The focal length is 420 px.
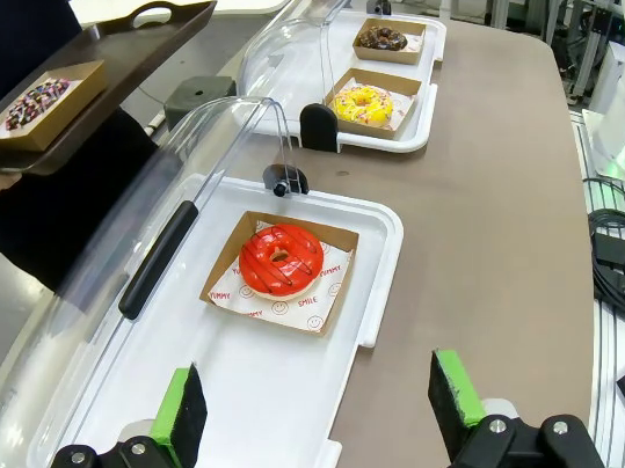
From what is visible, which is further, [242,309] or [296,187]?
[296,187]

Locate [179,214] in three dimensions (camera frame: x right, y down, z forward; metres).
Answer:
(-0.093, -0.013, 0.282)

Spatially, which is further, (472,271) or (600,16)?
(600,16)

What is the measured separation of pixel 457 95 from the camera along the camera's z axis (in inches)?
26.75

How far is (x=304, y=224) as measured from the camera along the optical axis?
48.6 cm

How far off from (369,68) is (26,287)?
174.8 centimetres

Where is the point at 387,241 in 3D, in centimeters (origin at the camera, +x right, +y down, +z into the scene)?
(8.5, 0.8, 47.1)

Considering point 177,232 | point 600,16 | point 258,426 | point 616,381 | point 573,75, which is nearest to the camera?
point 177,232

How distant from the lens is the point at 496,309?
1.425ft

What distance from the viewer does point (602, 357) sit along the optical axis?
51.9 cm

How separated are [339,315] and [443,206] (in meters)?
0.211

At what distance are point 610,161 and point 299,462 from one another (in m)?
0.848

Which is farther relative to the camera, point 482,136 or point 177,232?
point 482,136

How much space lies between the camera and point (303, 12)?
21.55 inches

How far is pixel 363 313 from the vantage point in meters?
0.429

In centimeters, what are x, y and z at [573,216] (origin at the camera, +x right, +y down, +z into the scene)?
(36.2, -2.6, 50.4)

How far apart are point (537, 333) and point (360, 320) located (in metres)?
0.203

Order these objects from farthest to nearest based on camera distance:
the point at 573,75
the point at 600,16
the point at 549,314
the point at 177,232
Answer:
the point at 573,75 > the point at 600,16 > the point at 549,314 > the point at 177,232

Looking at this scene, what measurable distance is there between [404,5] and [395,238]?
9.206 feet

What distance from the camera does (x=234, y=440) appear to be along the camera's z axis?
0.362m

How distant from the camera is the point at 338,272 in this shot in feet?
1.529

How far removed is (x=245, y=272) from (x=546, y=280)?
35.6 centimetres

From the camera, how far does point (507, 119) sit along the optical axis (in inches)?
24.96
